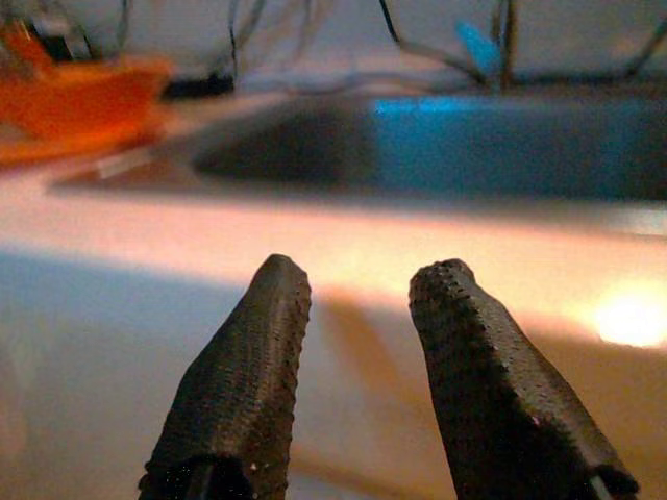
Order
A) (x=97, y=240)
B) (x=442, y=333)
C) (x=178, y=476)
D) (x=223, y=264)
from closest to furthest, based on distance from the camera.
(x=178, y=476) < (x=442, y=333) < (x=223, y=264) < (x=97, y=240)

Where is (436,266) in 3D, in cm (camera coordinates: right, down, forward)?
(2.4, 0.5, 9.7)

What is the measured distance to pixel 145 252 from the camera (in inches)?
6.56

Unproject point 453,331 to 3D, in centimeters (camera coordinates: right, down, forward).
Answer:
(2.3, 1.6, 7.9)

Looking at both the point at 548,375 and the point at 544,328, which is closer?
the point at 548,375

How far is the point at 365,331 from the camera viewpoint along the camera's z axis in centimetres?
12.9

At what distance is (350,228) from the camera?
0.547 feet

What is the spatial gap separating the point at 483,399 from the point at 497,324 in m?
0.013

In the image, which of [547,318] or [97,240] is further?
[97,240]

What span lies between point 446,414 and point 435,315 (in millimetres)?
20

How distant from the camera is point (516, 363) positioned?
0.066m

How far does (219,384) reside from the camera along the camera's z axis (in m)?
0.063

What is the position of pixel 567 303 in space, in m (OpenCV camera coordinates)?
(0.066, 0.016, 0.117)

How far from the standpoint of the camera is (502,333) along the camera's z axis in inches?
2.80

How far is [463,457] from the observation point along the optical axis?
70 millimetres

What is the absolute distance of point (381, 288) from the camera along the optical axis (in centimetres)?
12.9

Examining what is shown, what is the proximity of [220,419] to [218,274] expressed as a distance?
95mm

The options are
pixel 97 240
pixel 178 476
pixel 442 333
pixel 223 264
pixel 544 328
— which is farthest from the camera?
pixel 97 240

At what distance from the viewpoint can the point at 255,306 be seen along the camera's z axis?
77 mm

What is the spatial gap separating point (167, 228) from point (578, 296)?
6.29 inches

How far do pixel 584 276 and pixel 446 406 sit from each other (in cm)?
7.7

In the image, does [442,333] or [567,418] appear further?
[442,333]
